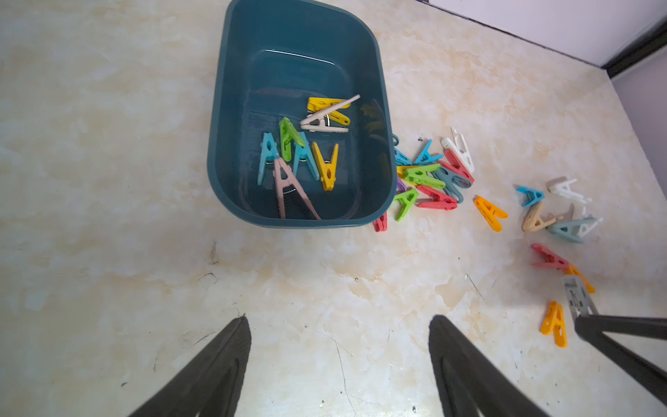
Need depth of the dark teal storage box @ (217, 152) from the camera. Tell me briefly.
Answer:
The depth is 18.2 cm.
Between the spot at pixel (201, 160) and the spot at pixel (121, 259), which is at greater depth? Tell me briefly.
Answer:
Looks like the spot at pixel (201, 160).
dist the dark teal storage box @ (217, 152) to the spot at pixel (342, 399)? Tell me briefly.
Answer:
Looks like 22.9 cm.
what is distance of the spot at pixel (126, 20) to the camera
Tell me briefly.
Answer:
26.4 cm.
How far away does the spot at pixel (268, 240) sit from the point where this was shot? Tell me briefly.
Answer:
Around 23.5 cm.
